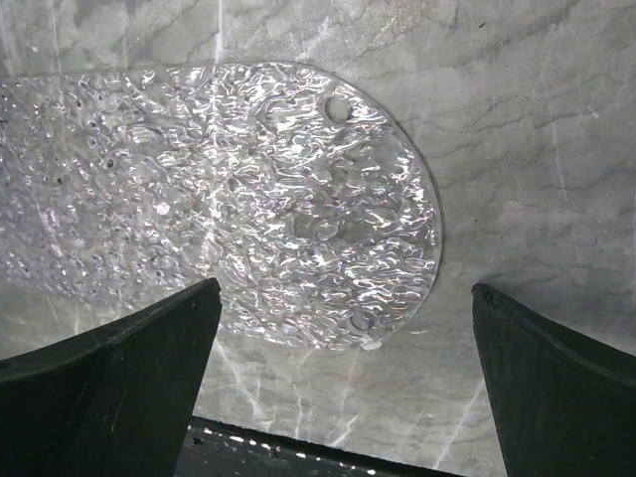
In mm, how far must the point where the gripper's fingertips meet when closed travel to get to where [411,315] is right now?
33

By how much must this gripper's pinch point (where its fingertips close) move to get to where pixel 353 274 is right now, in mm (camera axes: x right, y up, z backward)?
(5, 4, -18)

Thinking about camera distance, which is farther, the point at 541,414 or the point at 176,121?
the point at 176,121

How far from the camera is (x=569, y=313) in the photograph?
13.6 cm

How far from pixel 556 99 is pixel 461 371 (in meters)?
0.11

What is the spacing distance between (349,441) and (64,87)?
0.21 meters

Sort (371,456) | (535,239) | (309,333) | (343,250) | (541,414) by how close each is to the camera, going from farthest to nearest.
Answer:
(371,456) → (309,333) → (343,250) → (535,239) → (541,414)

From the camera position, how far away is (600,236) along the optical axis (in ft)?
0.40

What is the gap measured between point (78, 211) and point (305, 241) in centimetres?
12.6

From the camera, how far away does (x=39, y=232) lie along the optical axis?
0.811ft

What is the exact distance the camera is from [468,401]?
171 millimetres

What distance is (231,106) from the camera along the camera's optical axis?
15.8 centimetres

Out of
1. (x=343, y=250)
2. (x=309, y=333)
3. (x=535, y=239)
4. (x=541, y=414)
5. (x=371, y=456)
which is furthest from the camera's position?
(x=371, y=456)

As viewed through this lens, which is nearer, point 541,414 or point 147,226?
point 541,414

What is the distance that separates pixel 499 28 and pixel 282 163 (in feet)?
0.27

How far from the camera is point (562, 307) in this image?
0.14m

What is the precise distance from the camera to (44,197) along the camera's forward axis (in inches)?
9.07

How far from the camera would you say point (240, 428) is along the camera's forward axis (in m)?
0.25

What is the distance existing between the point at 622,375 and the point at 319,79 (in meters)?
0.12

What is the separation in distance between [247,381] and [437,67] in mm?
177

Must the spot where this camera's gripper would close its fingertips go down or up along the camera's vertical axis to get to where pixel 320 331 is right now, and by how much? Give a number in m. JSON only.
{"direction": "down", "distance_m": 0.022}

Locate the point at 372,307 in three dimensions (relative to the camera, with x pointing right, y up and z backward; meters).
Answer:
(0.022, -0.027, -0.170)

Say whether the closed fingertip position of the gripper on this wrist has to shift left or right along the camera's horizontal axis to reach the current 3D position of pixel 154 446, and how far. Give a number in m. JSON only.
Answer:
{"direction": "left", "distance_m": 0.048}

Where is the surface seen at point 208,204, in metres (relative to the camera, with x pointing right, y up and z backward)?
(-0.045, 0.014, -0.184)

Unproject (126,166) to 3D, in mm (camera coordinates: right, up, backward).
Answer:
(-82, 31, -195)

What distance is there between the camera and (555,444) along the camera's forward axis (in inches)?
3.17
